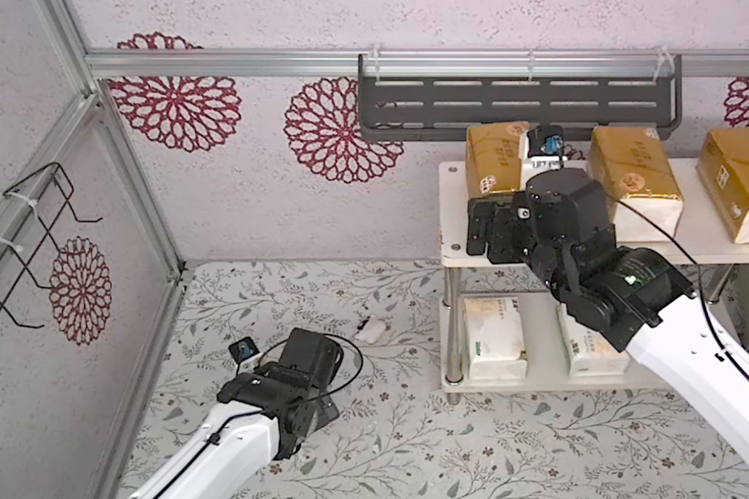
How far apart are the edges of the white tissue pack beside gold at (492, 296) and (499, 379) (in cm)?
14.3
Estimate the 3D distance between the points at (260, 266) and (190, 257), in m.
0.162
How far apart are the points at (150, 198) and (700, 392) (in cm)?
101.6
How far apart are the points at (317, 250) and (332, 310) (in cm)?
15.9
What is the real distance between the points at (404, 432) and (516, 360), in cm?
22.0
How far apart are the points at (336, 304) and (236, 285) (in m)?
0.207
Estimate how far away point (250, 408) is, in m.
0.589
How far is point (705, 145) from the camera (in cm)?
83.0
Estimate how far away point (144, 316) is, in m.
1.183
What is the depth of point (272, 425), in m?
0.583
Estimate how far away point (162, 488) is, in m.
0.489
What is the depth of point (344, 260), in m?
1.256
